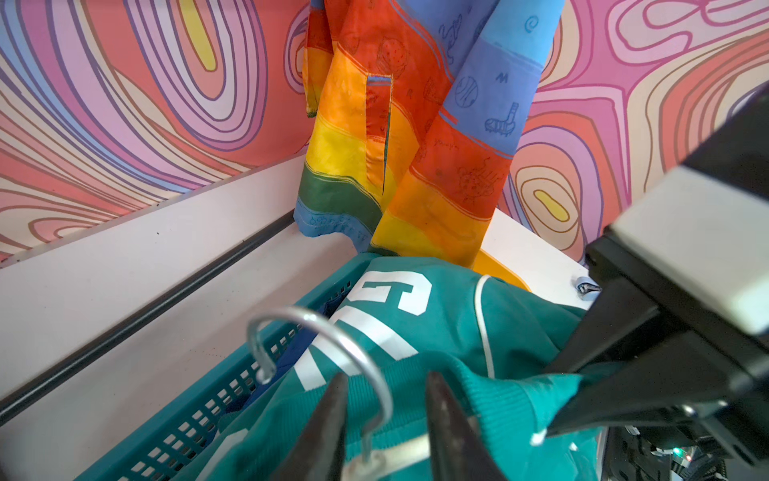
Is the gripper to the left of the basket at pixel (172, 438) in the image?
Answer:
Nope.
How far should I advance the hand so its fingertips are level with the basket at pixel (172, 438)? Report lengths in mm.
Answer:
~70 millimetres.
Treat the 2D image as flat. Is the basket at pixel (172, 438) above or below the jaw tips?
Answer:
Below.
